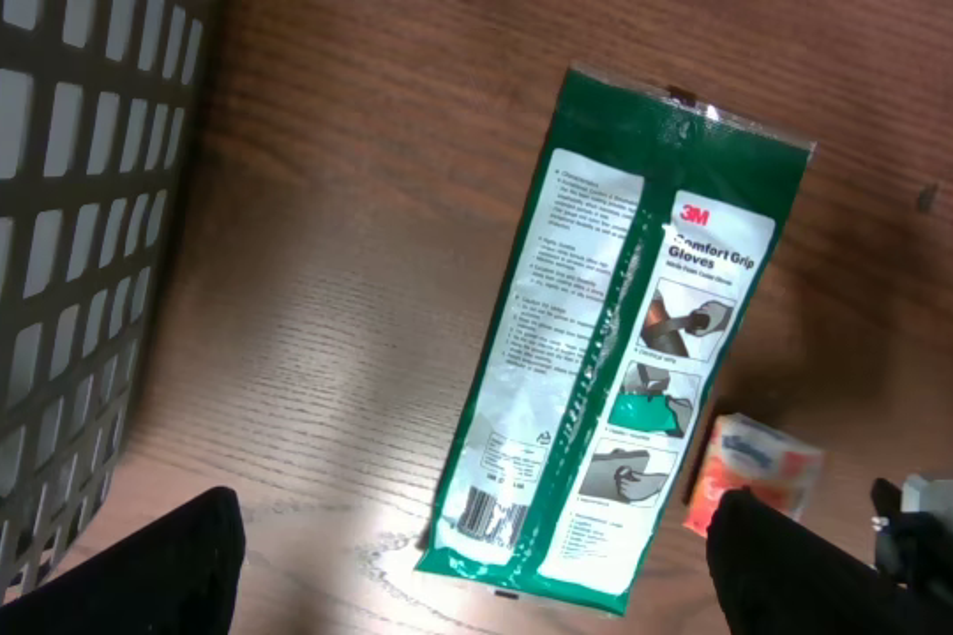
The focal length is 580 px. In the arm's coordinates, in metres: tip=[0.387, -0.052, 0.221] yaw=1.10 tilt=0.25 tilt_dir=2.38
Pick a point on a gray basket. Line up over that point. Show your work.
Gray basket: at (50, 82)
Going straight down, the gripper lands at: (439, 289)
Gap right in the image ≈ -0.103 m
Gap up in the image ≈ 0.081 m
Image right, in the arm's axes = (cos(yaw), sin(yaw)) = (cos(1.10), sin(1.10)) = (0.454, 0.891)
Image up, in the arm's axes = (-sin(yaw), cos(yaw)) = (-0.891, 0.454)
Move = gap right · image right + gap up · image up = -0.103 · (0.454, 0.891) + 0.081 · (-0.891, 0.454) = (-0.119, -0.055) m
Target = tip + move = (0.387, -0.052) + (-0.119, -0.055) = (0.268, -0.107) m
Distance to move = √((-0.119)² + (-0.055)²) = 0.131 m
Lined up before the move (within 0.02 m)? 0.131 ≥ 0.02, so no
